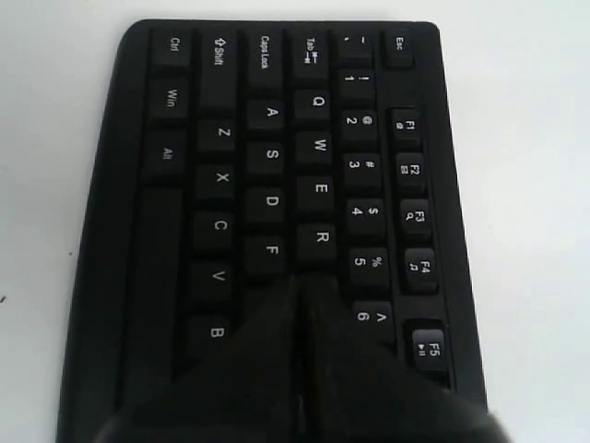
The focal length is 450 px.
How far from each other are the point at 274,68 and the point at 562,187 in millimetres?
137

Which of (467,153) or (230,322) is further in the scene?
(467,153)

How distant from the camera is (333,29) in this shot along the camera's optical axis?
0.196 meters

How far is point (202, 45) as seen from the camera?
0.190 meters

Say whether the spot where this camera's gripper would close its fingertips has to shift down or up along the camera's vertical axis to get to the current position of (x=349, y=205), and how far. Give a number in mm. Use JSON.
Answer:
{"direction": "up", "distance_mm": 33}

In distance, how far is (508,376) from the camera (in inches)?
7.02

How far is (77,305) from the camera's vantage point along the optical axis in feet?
0.534

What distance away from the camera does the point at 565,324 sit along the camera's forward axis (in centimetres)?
18.6

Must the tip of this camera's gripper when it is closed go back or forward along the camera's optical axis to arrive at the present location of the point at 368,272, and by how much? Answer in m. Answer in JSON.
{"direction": "forward", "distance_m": 0.043}

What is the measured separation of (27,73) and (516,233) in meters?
0.224

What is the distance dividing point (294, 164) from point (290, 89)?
3.4 cm

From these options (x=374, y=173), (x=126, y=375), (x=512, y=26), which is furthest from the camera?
(x=512, y=26)

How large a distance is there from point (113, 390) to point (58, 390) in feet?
0.096

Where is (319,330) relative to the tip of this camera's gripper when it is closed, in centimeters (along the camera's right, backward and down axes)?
(0.3, 3.5, -1.0)

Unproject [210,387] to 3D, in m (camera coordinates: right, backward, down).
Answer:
(-0.012, -0.063, 0.025)

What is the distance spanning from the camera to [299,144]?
17.7cm

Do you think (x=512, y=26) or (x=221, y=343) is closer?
(x=221, y=343)

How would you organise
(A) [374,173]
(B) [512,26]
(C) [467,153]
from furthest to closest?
(B) [512,26], (C) [467,153], (A) [374,173]

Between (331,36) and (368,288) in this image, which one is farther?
(331,36)

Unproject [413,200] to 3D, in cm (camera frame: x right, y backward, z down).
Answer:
(4.5, -17.2, -0.1)

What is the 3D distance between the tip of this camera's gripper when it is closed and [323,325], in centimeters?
3.4

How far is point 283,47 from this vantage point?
0.192 m

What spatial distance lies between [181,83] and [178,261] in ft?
0.237

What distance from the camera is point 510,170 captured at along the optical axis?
7.99 inches

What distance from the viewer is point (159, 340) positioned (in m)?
0.155

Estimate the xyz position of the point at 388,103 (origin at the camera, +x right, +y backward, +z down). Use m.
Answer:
(0.039, -0.188, -0.041)

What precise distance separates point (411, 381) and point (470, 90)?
178 mm
